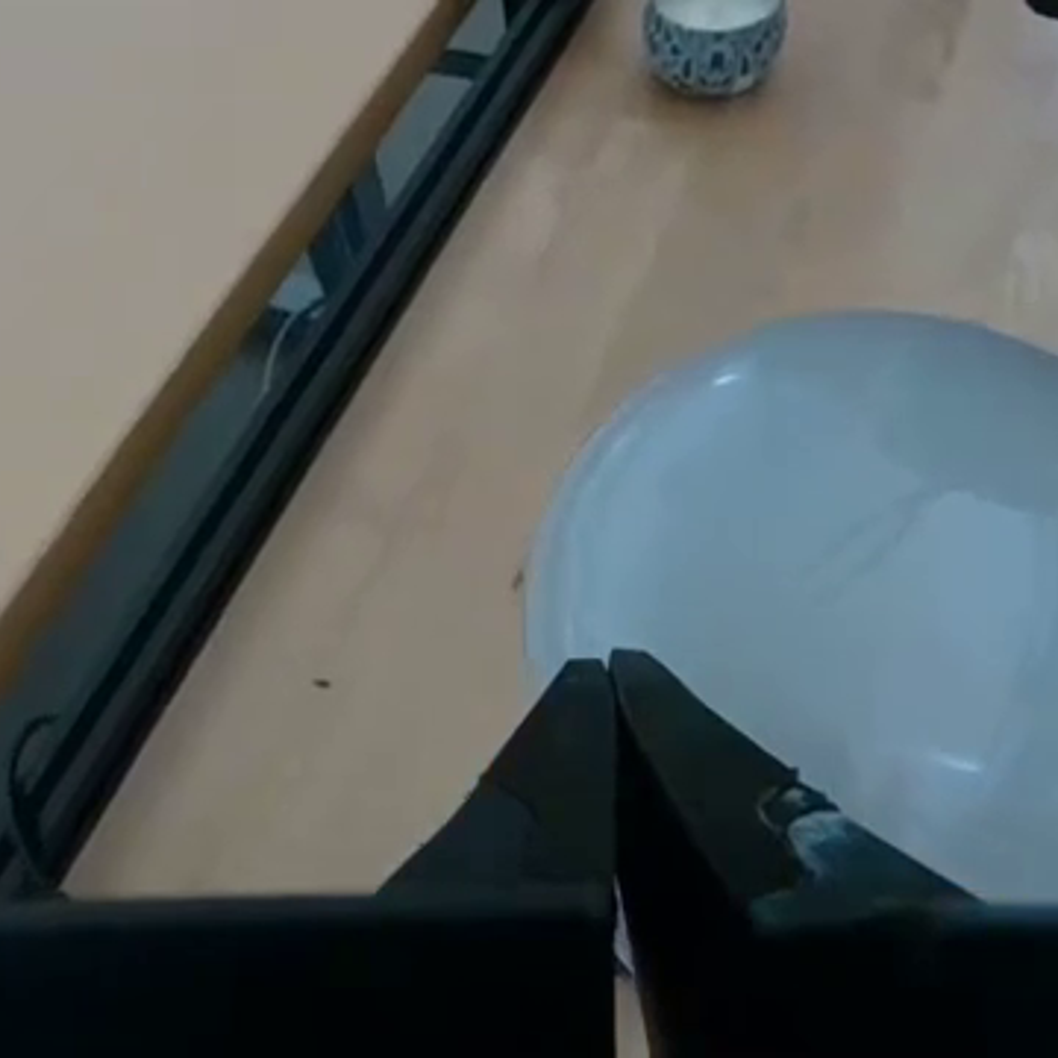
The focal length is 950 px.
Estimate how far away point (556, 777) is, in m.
0.075
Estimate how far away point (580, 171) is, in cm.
42.1
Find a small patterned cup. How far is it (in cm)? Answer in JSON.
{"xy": [712, 45], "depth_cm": 40.7}
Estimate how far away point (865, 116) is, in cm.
41.7
